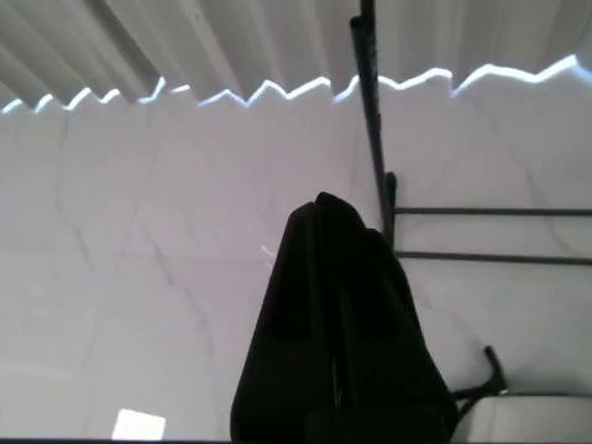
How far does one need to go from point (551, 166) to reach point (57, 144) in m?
1.839

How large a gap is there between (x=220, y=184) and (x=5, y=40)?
1.021 meters

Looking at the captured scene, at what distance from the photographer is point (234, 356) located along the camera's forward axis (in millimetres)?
1145

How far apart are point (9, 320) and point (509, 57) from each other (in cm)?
190.7

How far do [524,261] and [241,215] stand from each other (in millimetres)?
844

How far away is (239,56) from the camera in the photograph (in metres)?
1.468

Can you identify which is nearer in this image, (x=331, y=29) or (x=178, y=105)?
(x=331, y=29)

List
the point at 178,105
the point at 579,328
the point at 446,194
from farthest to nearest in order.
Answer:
the point at 178,105 → the point at 446,194 → the point at 579,328

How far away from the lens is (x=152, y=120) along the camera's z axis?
1618mm

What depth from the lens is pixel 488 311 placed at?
1.062 m

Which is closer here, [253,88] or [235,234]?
[235,234]

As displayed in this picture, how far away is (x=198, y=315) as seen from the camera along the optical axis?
1.226m

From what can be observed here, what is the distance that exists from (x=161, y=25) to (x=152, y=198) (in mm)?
602

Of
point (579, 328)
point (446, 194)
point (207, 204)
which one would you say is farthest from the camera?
point (207, 204)

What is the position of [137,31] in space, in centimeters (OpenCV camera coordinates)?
(-56.5, -68.1, 141.8)

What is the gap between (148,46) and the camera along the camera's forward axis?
4.871 ft

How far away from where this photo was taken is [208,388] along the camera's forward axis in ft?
3.659

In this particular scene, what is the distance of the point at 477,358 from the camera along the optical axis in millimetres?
1019

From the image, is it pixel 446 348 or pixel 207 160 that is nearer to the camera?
pixel 446 348

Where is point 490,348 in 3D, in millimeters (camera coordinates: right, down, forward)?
(487, 317, 1019)

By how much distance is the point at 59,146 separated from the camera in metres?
1.672

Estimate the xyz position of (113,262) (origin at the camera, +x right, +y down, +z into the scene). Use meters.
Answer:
(-0.634, 0.141, 1.376)

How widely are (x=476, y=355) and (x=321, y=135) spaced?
0.833 m
